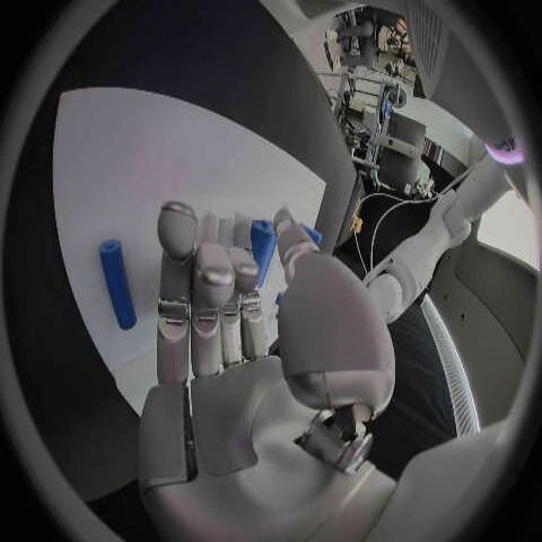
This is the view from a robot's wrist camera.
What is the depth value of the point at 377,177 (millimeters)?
That's 917 millimeters.
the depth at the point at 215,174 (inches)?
Somewhere near 4.4 inches.
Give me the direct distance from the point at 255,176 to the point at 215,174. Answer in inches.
1.9 inches
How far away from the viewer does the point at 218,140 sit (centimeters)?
Roughly 10.2 centimeters.
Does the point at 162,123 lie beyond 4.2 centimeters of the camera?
Yes
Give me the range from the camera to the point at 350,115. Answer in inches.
36.3 inches, roughly.
